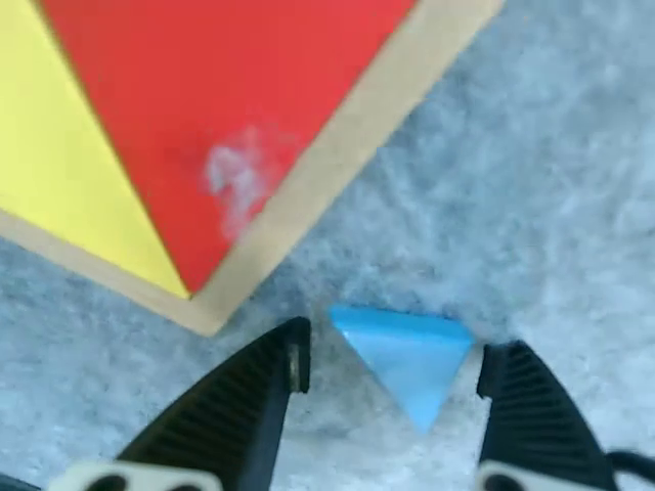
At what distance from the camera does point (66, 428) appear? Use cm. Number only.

16.3

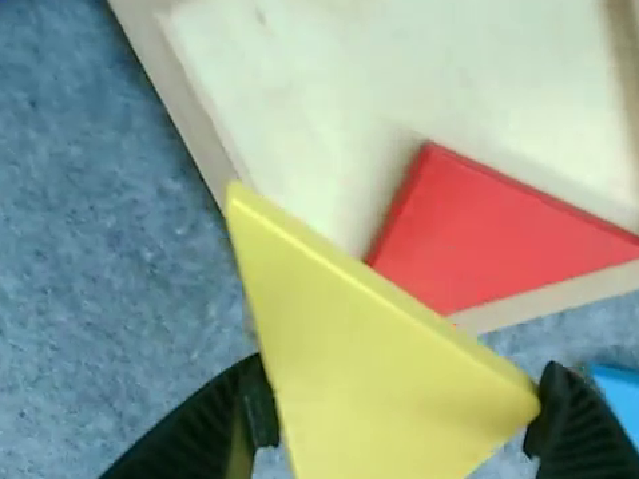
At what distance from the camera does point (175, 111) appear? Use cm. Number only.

15.3

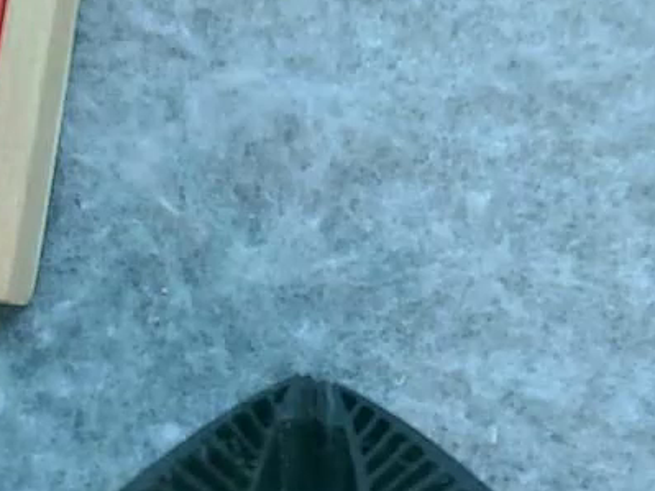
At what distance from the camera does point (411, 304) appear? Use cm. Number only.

13.1

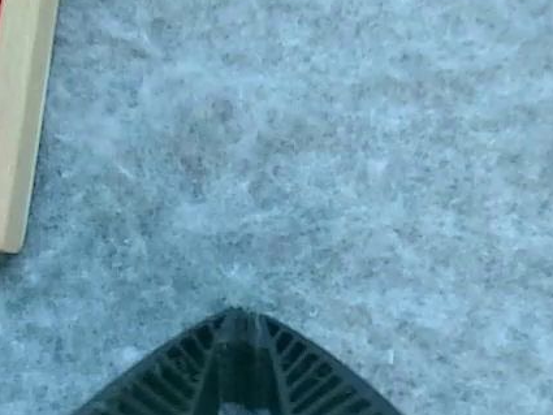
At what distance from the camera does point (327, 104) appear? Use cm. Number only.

13.5

